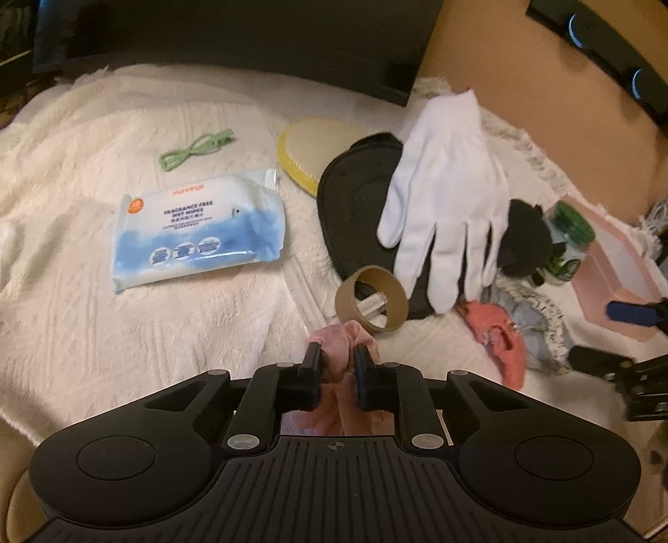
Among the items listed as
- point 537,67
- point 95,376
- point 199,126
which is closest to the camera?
point 95,376

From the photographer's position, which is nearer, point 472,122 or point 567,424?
point 567,424

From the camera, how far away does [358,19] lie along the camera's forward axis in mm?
267

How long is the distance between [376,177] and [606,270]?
305 mm

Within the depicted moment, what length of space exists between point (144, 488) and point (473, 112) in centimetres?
27.1

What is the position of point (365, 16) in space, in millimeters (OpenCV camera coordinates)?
(31, -286, 264)

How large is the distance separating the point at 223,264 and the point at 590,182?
0.612m

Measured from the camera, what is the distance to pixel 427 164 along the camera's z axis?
0.657 feet

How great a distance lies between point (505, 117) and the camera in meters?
0.409

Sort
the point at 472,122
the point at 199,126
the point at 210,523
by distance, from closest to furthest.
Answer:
the point at 210,523 → the point at 472,122 → the point at 199,126

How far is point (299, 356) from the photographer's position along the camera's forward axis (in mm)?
182

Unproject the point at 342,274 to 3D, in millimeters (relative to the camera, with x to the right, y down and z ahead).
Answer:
(3, 2, 217)

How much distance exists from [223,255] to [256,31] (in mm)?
305

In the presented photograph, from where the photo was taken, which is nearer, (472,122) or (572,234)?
(472,122)

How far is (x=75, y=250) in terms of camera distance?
17.9 centimetres

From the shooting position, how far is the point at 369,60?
30.0 cm

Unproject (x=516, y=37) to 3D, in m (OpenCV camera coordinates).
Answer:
(0.273, -0.357, 0.317)

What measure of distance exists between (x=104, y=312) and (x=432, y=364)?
0.737 feet

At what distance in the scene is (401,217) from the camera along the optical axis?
210mm

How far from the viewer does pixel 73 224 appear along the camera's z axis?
0.630 feet

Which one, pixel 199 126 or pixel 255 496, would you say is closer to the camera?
pixel 255 496

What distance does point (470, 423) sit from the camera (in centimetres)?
6.8

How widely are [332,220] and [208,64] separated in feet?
1.043
